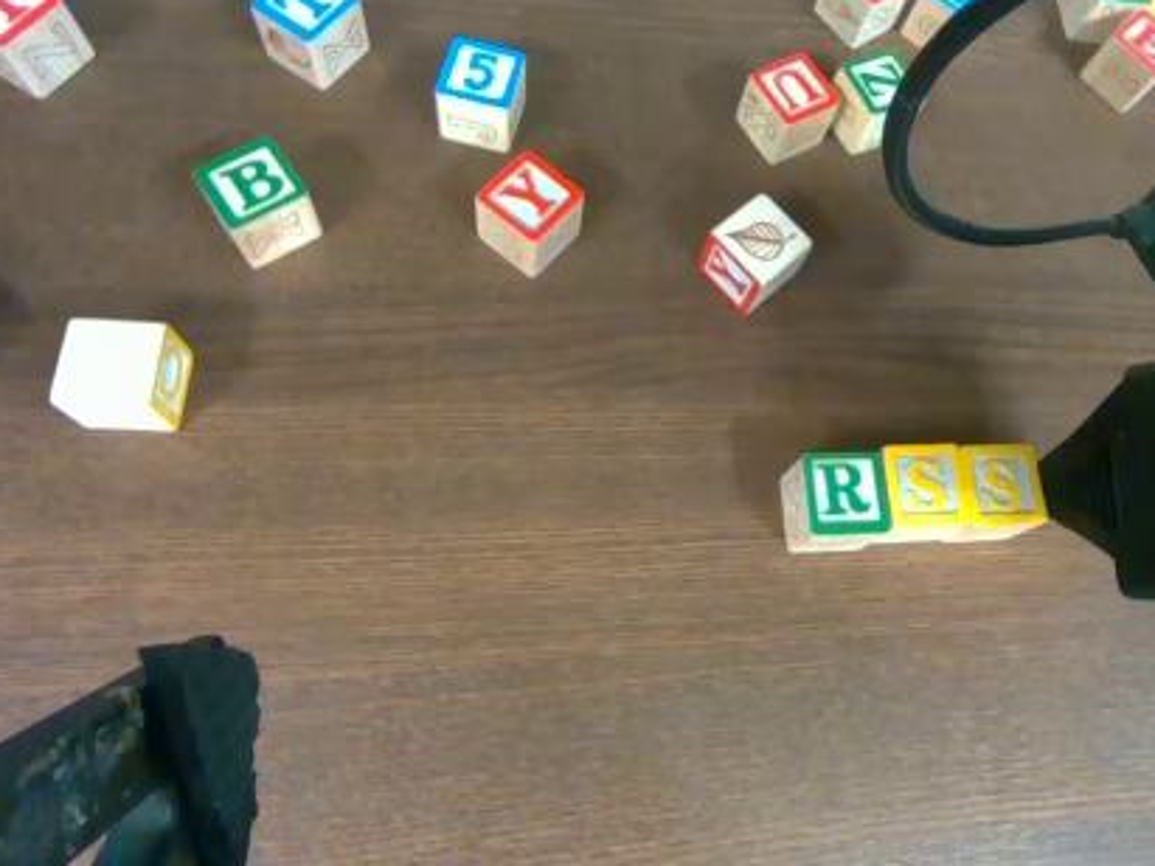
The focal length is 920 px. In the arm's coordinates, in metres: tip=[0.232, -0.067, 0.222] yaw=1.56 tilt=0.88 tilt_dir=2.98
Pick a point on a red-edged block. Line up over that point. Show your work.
Red-edged block: at (526, 203)
Going straight down, the gripper lands at: (576, 732)
Gap right in the picture ~ -0.032 m
Gap up in the picture ~ 0.185 m
Picture right, in the arm's axes = (cos(yaw), sin(yaw)) = (cos(1.56), sin(1.56)) = (0.011, 1.000)
Picture up, in the arm's axes = (-sin(yaw), cos(yaw)) = (-1.000, 0.011)
Move = gap right * picture right + gap up * picture up = -0.032 * (0.011, 1.000) + 0.185 * (-1.000, 0.011) = (-0.185, -0.030) m
New position = tip + move = (0.232, -0.067) + (-0.185, -0.030) = (0.047, -0.097) m
Distance to move = sqrt((-0.185)**2 + (-0.030)**2) = 0.187 m
Lined up already (within 0.02 m)? 0.187 >= 0.02, so no
